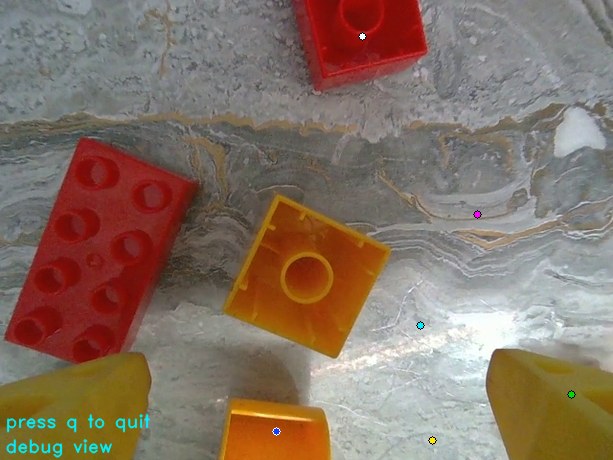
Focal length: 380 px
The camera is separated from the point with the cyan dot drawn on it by 144 mm.
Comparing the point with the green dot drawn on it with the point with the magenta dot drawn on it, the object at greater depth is the point with the magenta dot drawn on it.
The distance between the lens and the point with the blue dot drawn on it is 115 mm.
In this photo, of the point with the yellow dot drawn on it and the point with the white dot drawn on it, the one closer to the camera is the point with the white dot drawn on it.
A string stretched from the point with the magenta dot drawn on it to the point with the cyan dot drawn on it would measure 47 mm.
